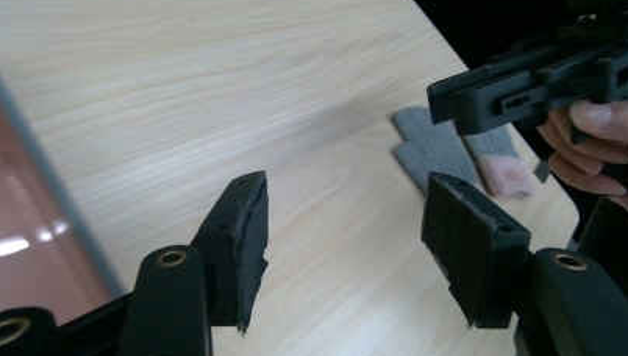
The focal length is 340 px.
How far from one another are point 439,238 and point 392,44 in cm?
41.1

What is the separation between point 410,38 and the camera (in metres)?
0.47

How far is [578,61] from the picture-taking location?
0.16m

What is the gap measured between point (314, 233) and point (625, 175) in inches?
8.48

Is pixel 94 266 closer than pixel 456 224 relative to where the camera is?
No

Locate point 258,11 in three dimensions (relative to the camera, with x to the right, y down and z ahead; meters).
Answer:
(-0.059, -0.177, 0.358)

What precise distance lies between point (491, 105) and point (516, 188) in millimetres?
287

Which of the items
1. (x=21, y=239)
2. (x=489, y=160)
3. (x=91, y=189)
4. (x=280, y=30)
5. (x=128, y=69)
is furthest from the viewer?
(x=489, y=160)

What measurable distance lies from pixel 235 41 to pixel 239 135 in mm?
105

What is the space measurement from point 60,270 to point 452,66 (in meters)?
0.51

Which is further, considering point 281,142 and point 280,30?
point 280,30

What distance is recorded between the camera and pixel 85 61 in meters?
0.25

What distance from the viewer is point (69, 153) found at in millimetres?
220

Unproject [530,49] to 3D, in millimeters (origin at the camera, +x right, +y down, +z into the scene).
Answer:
(139, -83, 214)

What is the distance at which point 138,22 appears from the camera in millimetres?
286

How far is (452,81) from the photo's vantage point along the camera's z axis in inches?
7.71

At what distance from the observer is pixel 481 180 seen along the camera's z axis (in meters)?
0.41

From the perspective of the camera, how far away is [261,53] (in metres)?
0.33

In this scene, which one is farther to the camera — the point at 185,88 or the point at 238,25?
the point at 238,25

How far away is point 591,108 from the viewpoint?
7.06 inches

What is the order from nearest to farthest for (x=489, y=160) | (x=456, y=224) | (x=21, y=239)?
1. (x=456, y=224)
2. (x=21, y=239)
3. (x=489, y=160)

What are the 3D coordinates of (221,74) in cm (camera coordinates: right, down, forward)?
(-8.2, -9.2, 30.2)

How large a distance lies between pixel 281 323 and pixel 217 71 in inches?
8.55
